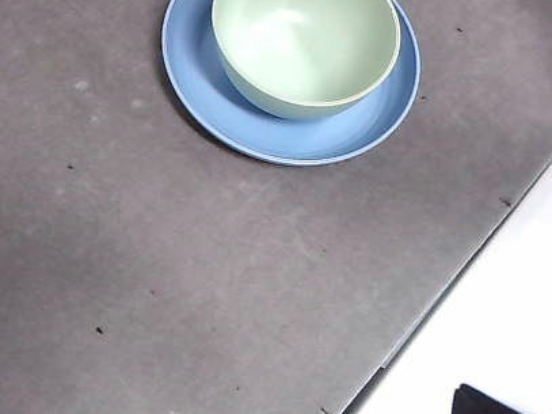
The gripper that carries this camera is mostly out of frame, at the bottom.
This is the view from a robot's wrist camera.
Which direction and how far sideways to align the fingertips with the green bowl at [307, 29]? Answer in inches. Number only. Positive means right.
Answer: 2.5
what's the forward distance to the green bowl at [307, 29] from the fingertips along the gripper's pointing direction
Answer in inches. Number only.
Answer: 16.7
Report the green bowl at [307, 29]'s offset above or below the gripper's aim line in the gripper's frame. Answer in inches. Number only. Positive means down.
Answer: -2.7
